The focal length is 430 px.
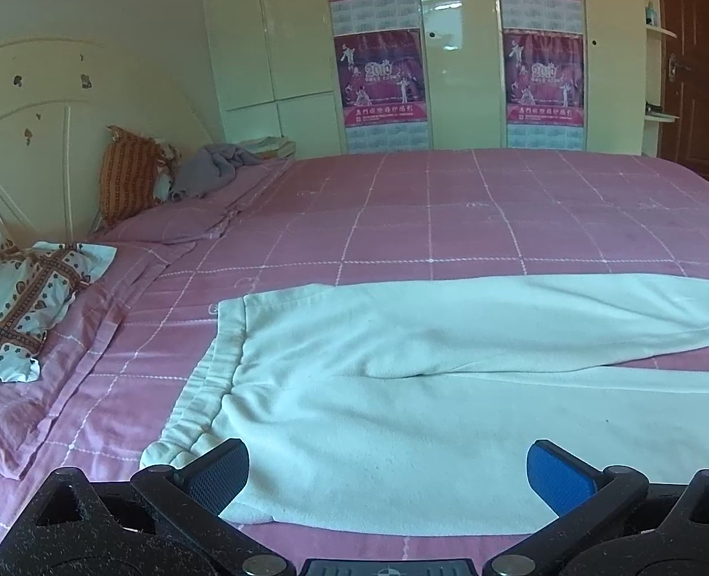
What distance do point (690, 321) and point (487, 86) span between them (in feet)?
5.351

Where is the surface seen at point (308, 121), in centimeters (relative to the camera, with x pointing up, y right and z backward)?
(80.7, -23.1, -195.8)

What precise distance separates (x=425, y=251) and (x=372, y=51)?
58.72 inches

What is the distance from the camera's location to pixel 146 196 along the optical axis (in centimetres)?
116.7

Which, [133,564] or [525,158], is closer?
[133,564]

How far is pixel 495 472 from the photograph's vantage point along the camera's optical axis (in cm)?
33.8

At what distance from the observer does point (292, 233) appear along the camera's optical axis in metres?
0.809

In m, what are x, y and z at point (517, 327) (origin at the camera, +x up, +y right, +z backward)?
(-0.045, 0.195, -0.487)

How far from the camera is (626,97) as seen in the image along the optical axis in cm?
161.3

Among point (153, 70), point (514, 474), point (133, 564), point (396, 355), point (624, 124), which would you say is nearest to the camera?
point (133, 564)

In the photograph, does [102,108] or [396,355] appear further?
[102,108]

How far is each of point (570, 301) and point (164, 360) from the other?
573 millimetres

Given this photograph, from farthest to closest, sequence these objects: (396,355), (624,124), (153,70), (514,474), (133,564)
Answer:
(624,124) > (153,70) > (396,355) > (514,474) > (133,564)

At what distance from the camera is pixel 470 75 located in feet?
5.679

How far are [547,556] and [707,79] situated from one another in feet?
9.976

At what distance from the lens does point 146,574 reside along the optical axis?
0.050 metres

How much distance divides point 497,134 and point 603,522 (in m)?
2.038

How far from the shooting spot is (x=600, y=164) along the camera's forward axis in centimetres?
106.4

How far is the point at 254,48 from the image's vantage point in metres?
1.799

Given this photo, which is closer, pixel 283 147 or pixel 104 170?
pixel 104 170

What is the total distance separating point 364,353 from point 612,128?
192.1 centimetres

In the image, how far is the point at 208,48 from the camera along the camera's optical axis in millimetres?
1767

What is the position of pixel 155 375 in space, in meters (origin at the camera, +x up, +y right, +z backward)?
(-0.116, -0.285, -0.557)
